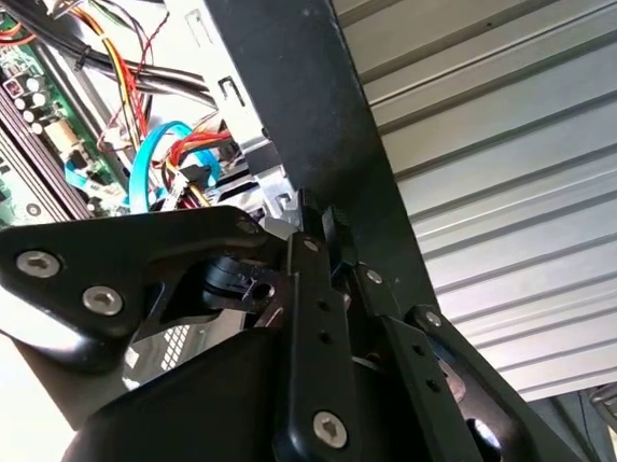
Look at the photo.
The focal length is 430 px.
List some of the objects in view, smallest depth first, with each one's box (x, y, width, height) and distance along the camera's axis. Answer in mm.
1. blue cable: [129, 121, 92, 92], 160 mm
2. multicolored wire bundle: [71, 8, 77, 143], 259 mm
3. multicolored wire bundle: [93, 3, 76, 148], 279 mm
4. blue cable: [65, 160, 22, 30], 283 mm

